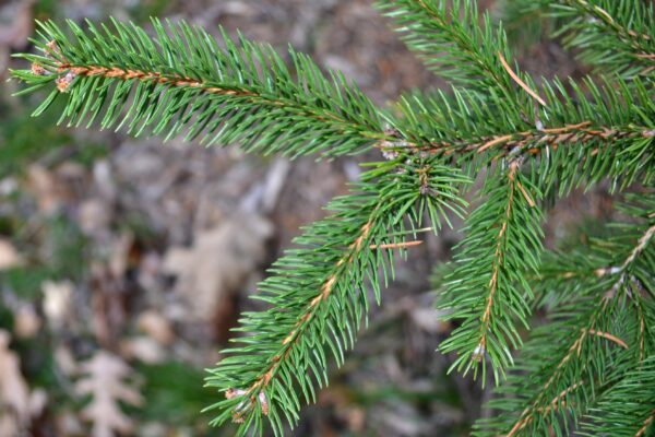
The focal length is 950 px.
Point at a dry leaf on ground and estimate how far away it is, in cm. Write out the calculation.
Location: (218, 261)
Edges: (183, 294), (264, 219)
Size in the image = sqrt((264 - 183)**2 + (294 - 219)**2) = 110 px
Actual size ~ 12.0 cm
Depth = focal length * actual size / size in the image = 950 * 12.0 / 110 = 103.6 cm
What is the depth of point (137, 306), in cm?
106.1
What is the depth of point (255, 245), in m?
1.030
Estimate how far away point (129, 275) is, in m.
1.071
